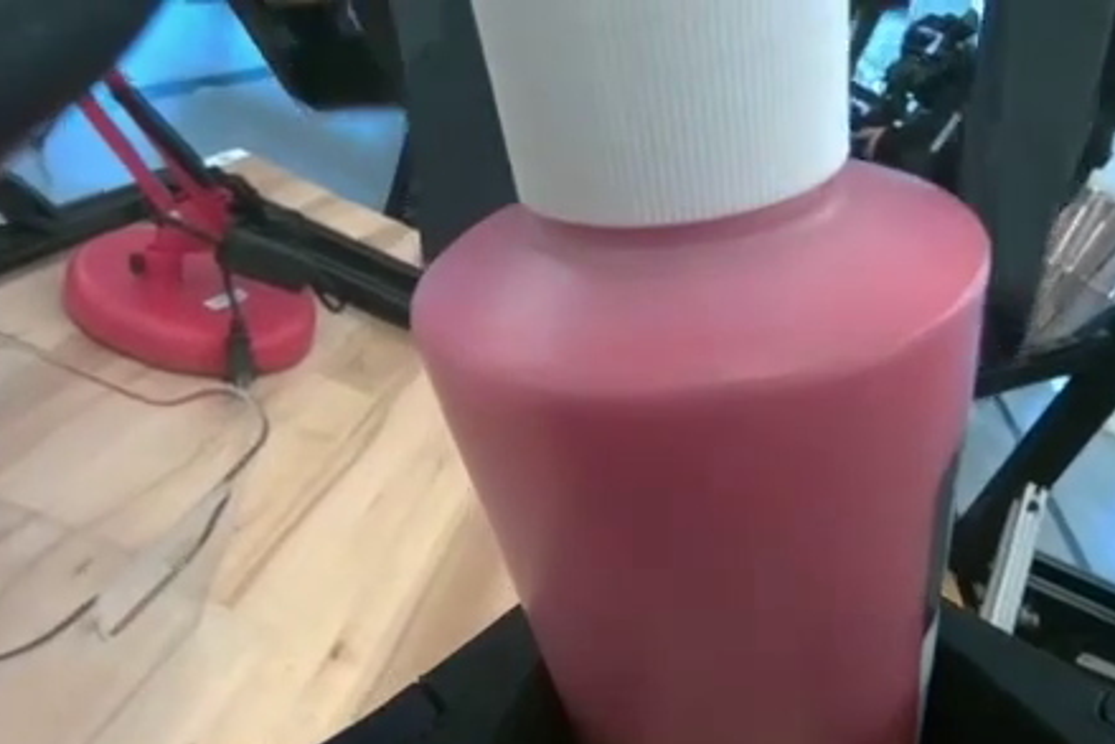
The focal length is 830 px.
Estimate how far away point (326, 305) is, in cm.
64.2
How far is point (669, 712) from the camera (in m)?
0.07
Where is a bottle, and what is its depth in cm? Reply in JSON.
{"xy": [699, 318], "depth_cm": 5.7}
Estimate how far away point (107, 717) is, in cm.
32.9
